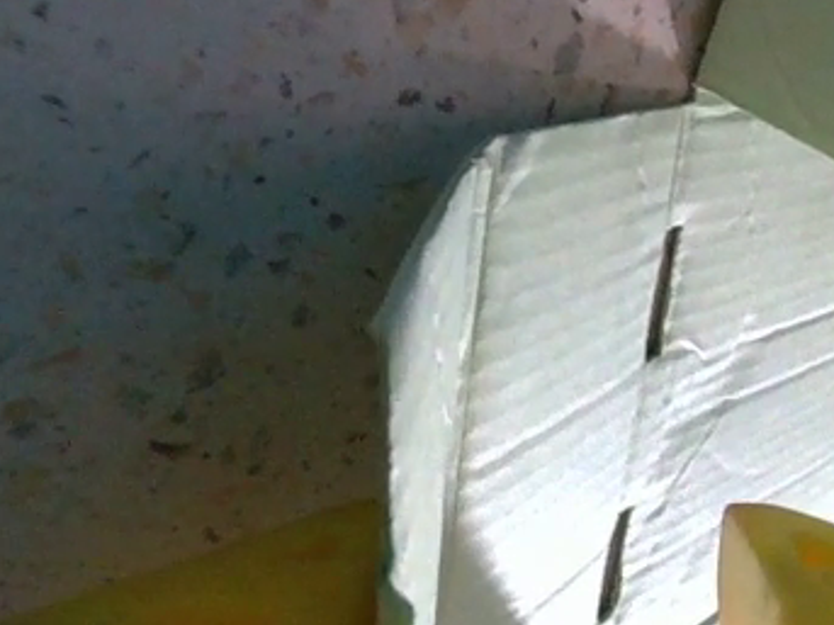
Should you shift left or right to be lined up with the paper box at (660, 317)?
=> right
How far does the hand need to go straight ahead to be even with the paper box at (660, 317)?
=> 1.8 in
